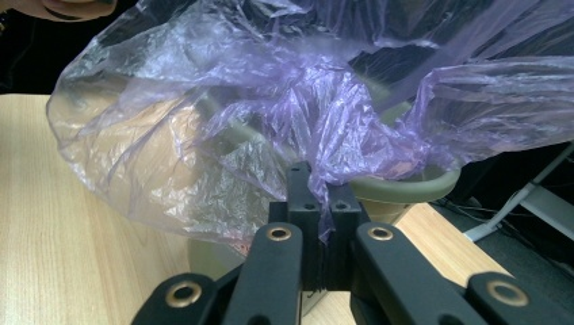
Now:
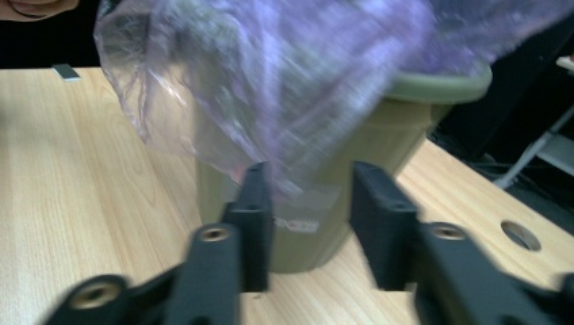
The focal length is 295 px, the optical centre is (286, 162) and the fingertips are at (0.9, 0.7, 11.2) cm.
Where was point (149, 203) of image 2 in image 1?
[141, 243]
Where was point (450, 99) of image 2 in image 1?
[420, 199]
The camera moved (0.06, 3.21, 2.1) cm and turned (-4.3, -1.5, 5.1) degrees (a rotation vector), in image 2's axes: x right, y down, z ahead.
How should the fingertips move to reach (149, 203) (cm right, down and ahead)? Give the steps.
Same point in image 1: (141, 243)
Lens distortion: small
Without the rotation = (141, 243) rotated by (4.3, 1.5, -5.1) degrees = (160, 231)
Parallax in y = 231 − 203 = 28 px
Pixels from centre = 231 − 162 = 69 px
Depth = (focal length × move down − pixels from centre × move ahead) ÷ parallax = (295 × 3.21 − 69 × 2.1) ÷ 28 = (946.95 − 144.9) ÷ 28 = 802.05 ÷ 28 = 28.6 cm
Right of the camera = (x − centre x) × depth ÷ focal length = (149 − 286) × 28.6 ÷ 295 = -13.3 cm
Down from the camera = (y − centre y) × depth ÷ focal length = (203 − 162) × 28.6 ÷ 295 = 4.0 cm
From the fingertips = (right, down, depth) − fingertips = (-13.3, 4.0, 28.6) − (0.9, 0.7, 11.2) = (-14.2, 3.3, 17.4) cm
Would the fingertips close on that exact spot? no
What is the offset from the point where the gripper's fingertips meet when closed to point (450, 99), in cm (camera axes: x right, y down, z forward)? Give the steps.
Same point in image 1: (420, 199)
Lens distortion: small
Without the rotation = (420, 199) rotated by (4.3, 1.5, -5.1) degrees = (431, 165)
Parallax in y = 165 − 99 = 66 px
Pixels from centre = 165 − 162 = 3 px
Depth = (focal length × move down − pixels from centre × move ahead) ÷ parallax = (295 × 3.21 − 3 × 2.1) ÷ 66 = (946.95 − 6.3) ÷ 66 = 940.65 ÷ 66 = 14.3 cm
Right of the camera = (x − centre x) × depth ÷ focal length = (450 − 286) × 14.3 ÷ 295 = 7.9 cm
Down from the camera = (y − centre y) × depth ÷ focal length = (99 − 162) × 14.3 ÷ 295 = -3.1 cm
From the fingertips = (right, down, depth) − fingertips = (7.9, -3.1, 14.3) − (0.9, 0.7, 11.2) = (7.0, -3.8, 3.1) cm
Would the fingertips close on that exact spot? no
